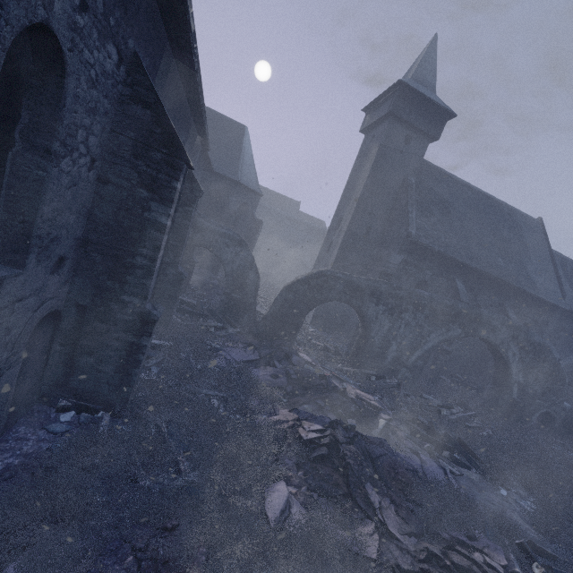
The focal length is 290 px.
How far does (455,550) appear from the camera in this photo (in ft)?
15.6

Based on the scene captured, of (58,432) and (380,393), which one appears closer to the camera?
(58,432)

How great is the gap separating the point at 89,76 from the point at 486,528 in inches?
427

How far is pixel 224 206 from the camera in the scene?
71.6ft

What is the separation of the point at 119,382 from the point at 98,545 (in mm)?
2725

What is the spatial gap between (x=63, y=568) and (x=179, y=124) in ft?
30.7

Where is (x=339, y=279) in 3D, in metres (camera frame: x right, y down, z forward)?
(2.19, -0.28, 11.79)

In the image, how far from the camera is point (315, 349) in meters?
13.7

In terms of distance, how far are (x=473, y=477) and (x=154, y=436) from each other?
8.83 meters

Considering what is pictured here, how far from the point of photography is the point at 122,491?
3.98 metres

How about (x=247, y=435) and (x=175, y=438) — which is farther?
(x=247, y=435)

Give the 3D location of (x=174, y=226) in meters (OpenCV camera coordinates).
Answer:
(-3.55, -1.88, 9.04)

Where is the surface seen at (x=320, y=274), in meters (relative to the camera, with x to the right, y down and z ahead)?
(1.37, -0.49, 11.67)

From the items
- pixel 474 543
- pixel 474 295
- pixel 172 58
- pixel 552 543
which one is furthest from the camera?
pixel 474 295

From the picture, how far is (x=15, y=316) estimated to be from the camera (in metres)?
3.76

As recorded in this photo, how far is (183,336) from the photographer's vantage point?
10.1 m

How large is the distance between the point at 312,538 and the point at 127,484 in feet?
9.48

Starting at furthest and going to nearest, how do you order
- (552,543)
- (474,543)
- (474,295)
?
1. (474,295)
2. (552,543)
3. (474,543)

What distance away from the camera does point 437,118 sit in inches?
691

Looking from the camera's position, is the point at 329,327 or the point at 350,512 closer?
the point at 350,512

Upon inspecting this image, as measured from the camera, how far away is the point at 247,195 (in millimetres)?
22609

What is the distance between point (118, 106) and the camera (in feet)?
14.7

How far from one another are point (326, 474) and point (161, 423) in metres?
3.37
